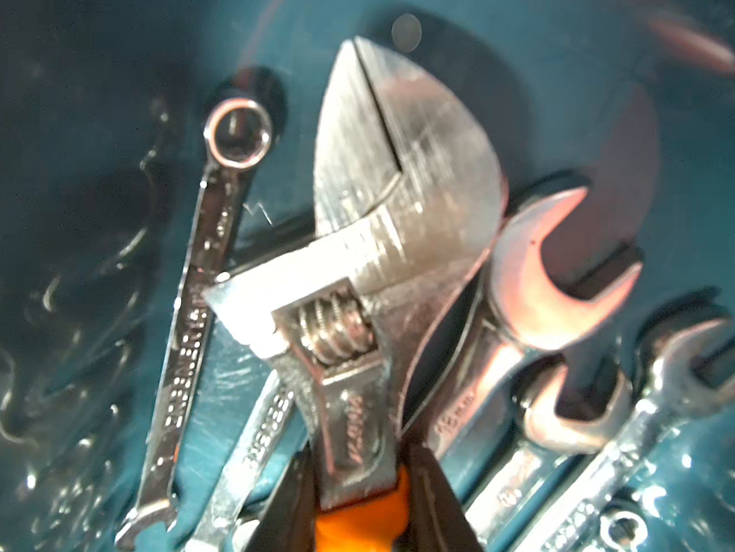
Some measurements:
The camera is separated from the spot at pixel (667,29) by 6.7 cm.
From where the picture was taken, the spot at pixel (110,342) is about 8.3 cm away.
The spot at pixel (198,208) is at a depth of 7.6 cm.
Along the camera's viewing axis, the spot at pixel (482,435) is 10.2 cm out.
